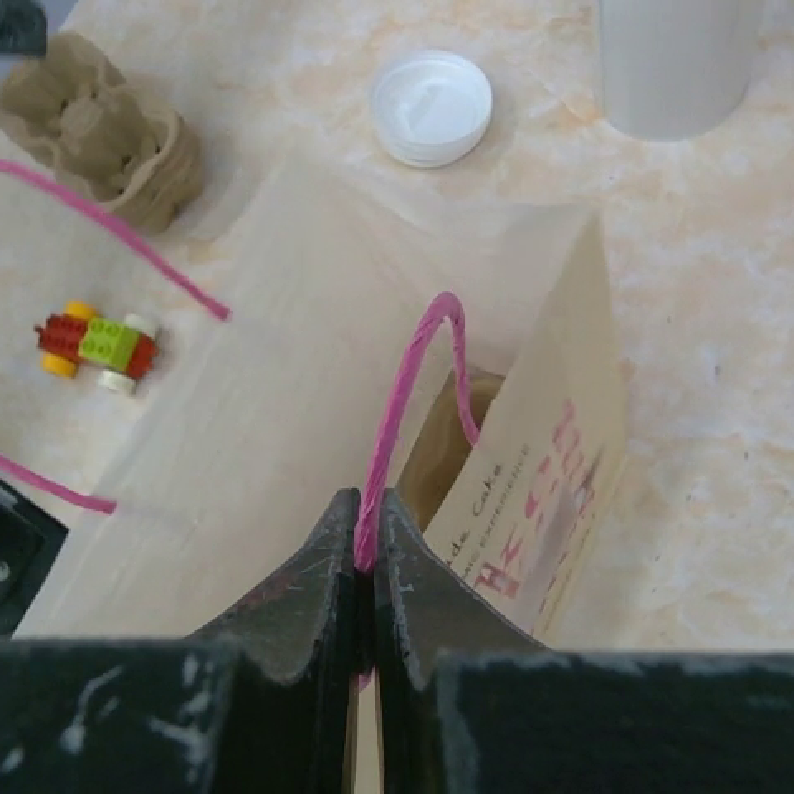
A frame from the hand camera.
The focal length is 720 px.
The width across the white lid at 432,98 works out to 4 inches.
